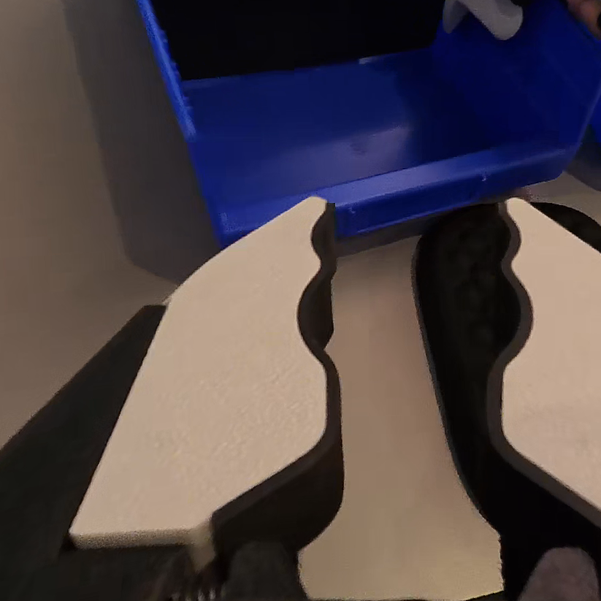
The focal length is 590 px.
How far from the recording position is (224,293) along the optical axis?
101 mm

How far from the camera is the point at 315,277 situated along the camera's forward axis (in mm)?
101

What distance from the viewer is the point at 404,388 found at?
29.1 cm

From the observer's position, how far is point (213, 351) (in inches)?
3.56

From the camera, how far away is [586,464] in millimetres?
66

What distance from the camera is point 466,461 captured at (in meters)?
0.268

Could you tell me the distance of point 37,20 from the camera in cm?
40.2
